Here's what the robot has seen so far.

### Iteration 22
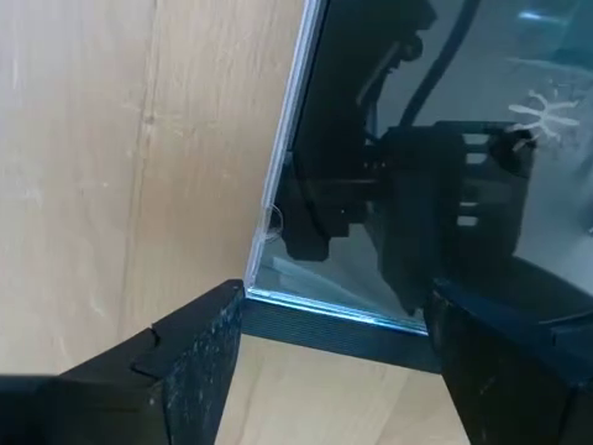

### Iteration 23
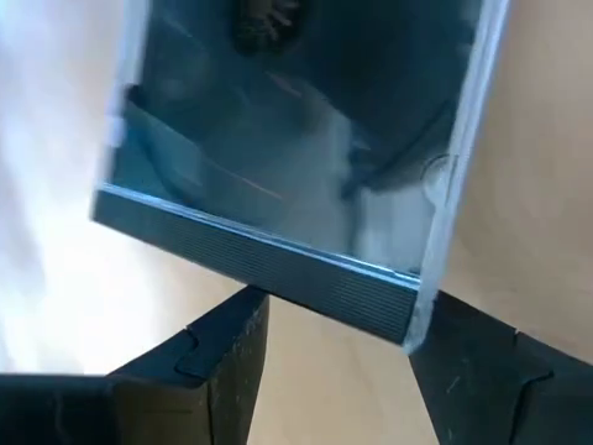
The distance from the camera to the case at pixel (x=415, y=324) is 7.8 centimetres.
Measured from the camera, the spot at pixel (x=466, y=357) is 7.0 centimetres away.
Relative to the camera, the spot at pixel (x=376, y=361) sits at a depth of 14.3 centimetres.
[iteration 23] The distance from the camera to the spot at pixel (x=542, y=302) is 11.5 centimetres.
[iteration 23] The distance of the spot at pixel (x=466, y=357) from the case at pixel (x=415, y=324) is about 1.1 centimetres.
